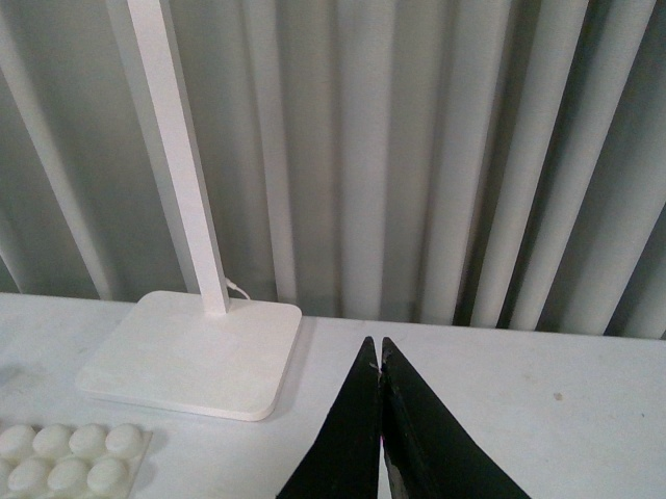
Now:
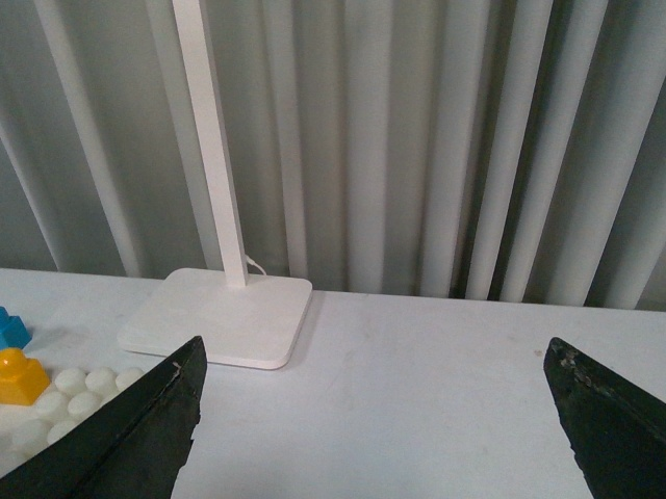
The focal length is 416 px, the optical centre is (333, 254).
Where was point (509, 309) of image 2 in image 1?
[523, 339]
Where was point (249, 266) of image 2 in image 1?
[230, 290]
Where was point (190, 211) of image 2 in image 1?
[164, 225]
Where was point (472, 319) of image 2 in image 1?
[482, 352]
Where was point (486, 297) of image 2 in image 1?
[496, 323]
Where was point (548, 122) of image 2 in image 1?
[577, 132]
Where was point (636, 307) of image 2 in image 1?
[662, 335]
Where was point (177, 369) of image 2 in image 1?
on the gripper
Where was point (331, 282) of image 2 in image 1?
[323, 302]
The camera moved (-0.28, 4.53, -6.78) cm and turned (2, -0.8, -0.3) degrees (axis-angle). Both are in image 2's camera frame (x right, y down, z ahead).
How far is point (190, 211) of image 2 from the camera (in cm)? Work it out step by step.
Same point in image 1: (164, 225)
Lens distortion: small
Corrected for the turn = (164, 225) rotated by (-2, 0.8, 0.3) degrees = (171, 239)
Shift in y = 239 - 211 = 28 px
Pixels from centre = 239 - 254 = -15 px
Depth = (focal length * move down - pixels from centre * move ahead) / shift = (416 * 4.53 - (-15) * (-6.78)) / 28 = (1884.48 - 101.7) / 28 = 1782.78 / 28 = 63.7 cm
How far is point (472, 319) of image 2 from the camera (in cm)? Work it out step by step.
Same point in image 1: (482, 352)
Lens distortion: small
Corrected for the turn = (482, 352) rotated by (-2, 0.8, 0.3) degrees = (489, 369)
Shift in y = 369 - 319 = 50 px
Pixels from centre = 369 - 254 = 115 px
Depth = (focal length * move down - pixels from centre * move ahead) / shift = (416 * 4.53 - 115 * (-6.78)) / 50 = (1884.48 - (-779.7)) / 50 = 2664.18 / 50 = 53.3 cm
